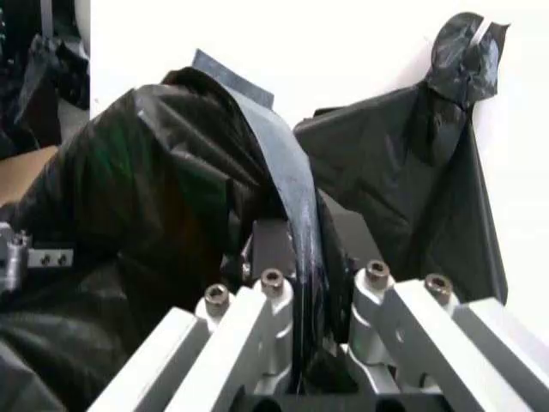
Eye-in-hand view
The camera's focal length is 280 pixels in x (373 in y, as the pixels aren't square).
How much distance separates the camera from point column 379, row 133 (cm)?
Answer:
35.0
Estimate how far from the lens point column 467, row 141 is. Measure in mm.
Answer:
298
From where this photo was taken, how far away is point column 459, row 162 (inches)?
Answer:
11.9
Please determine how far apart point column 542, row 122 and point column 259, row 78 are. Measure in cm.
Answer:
35.9
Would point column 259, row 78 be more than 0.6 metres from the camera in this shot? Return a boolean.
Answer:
False
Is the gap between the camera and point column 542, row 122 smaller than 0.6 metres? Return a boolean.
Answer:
True
